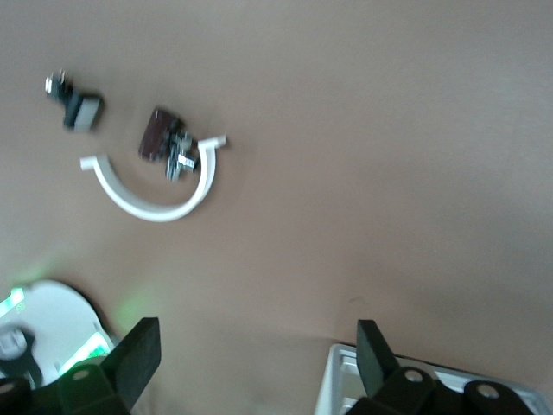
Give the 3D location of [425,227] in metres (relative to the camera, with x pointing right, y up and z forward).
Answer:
(0.173, -0.020, 0.394)

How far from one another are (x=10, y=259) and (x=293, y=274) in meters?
0.483

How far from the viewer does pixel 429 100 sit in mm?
343

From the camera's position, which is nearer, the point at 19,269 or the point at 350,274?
the point at 350,274

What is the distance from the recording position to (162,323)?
54.5cm

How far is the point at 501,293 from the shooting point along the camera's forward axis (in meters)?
0.406

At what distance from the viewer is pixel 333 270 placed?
44.1 cm

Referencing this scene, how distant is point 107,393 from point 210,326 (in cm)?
45.7

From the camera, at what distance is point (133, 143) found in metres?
0.431

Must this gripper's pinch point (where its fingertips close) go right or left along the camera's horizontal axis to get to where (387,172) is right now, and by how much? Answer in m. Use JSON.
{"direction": "right", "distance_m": 0.133}

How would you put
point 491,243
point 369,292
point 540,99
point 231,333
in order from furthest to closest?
point 231,333 > point 369,292 > point 491,243 > point 540,99

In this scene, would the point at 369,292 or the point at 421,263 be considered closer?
the point at 421,263

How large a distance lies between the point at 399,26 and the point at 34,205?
550mm

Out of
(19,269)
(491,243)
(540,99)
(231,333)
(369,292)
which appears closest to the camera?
(540,99)

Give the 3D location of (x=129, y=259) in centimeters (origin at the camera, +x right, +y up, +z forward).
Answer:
(-22.8, -7.4, 50.7)

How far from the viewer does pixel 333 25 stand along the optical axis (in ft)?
1.097

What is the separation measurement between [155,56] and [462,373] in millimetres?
568

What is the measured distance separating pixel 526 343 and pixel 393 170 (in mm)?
289

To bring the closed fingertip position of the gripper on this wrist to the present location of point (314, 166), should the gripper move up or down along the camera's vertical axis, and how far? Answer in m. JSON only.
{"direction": "up", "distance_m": 0.115}

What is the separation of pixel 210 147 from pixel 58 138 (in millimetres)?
230

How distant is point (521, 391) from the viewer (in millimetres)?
444

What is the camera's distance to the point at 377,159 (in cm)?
37.6

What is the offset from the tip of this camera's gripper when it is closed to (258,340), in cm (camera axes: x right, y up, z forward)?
(-2.1, -13.7, 35.1)

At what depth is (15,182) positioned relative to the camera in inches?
19.52

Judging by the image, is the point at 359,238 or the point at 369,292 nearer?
the point at 359,238

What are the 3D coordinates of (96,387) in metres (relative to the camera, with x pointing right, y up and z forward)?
(-0.054, -0.052, 0.098)

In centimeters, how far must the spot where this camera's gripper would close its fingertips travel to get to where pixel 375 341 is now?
6.0
